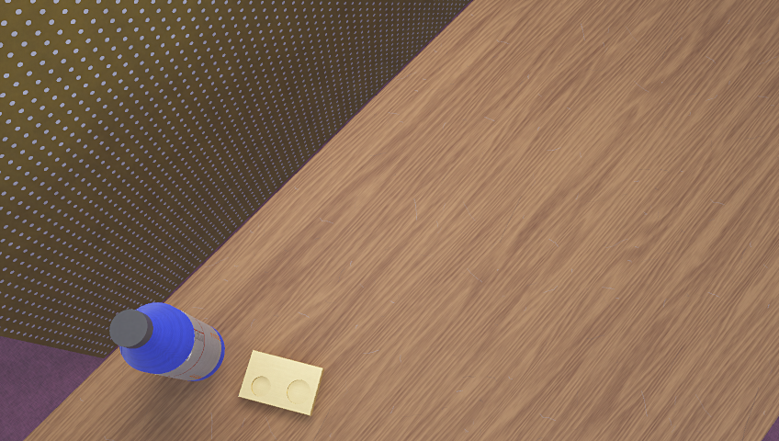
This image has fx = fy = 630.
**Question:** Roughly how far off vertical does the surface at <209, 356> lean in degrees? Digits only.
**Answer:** 0

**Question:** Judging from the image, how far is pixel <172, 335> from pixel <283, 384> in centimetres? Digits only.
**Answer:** 15.3

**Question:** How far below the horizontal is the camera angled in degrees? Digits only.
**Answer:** 72

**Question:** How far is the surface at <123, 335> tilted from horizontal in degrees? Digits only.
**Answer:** 0

